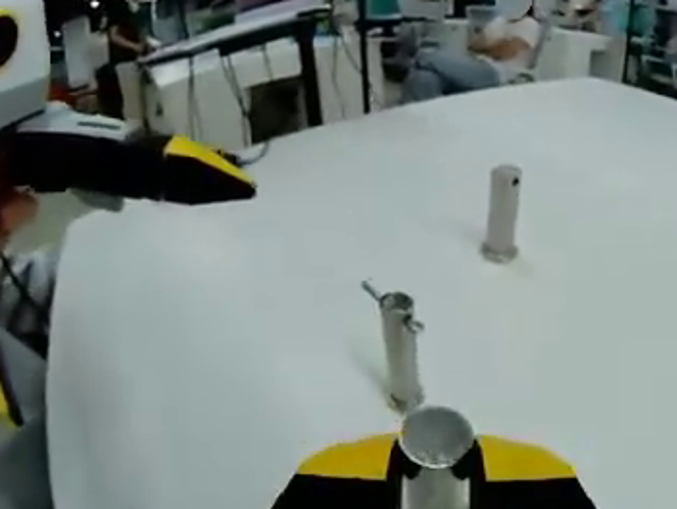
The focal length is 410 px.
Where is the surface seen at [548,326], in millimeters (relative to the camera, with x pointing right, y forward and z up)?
(117, 207, -41)

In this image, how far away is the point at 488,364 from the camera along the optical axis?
0.19 m

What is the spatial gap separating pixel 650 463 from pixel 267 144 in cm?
54.1

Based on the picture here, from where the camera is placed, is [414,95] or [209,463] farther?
[414,95]

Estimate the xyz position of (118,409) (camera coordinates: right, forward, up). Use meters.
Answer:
(-0.132, 0.202, -0.086)

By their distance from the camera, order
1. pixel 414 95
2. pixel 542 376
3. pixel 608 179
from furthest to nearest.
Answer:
pixel 414 95
pixel 608 179
pixel 542 376

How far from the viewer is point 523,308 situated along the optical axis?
223 millimetres

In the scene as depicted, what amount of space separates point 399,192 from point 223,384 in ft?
0.78

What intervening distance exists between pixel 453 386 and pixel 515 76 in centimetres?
241.4

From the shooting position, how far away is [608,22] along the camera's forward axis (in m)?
2.96

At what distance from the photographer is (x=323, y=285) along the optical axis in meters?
0.27

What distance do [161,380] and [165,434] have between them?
0.130ft

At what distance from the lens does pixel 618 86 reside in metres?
0.79

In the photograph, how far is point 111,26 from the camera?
255.0 centimetres

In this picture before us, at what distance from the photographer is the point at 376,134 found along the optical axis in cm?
52.9

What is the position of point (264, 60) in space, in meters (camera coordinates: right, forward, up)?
(-0.389, 1.784, 0.905)

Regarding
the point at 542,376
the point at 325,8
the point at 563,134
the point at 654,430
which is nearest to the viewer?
the point at 654,430

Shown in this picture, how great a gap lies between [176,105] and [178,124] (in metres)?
0.10

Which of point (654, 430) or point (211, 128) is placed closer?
point (654, 430)

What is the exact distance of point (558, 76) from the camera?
2.79 m

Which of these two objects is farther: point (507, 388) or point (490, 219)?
point (490, 219)

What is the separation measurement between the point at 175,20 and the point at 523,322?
5496 mm

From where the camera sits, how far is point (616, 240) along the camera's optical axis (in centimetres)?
26.3
